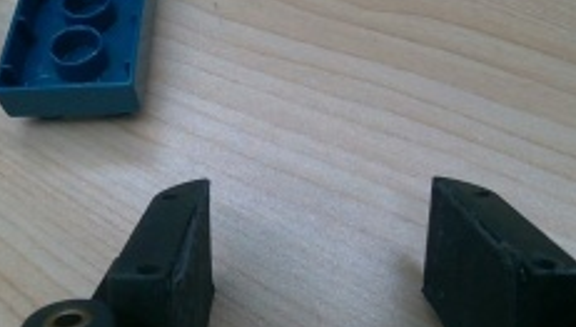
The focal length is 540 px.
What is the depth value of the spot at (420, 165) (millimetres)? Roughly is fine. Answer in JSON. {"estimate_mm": 125}
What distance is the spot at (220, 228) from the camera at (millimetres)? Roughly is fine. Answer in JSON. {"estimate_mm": 115}
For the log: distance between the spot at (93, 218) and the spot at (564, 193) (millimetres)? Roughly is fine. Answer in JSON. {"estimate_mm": 104}
